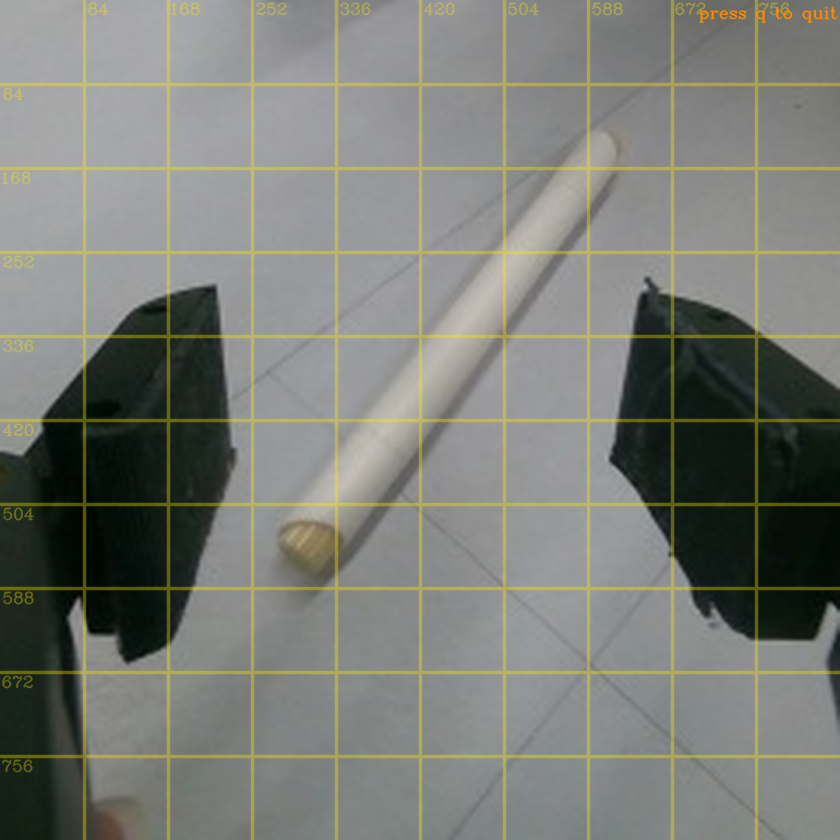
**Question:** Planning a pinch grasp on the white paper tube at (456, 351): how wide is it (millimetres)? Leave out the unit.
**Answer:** 15

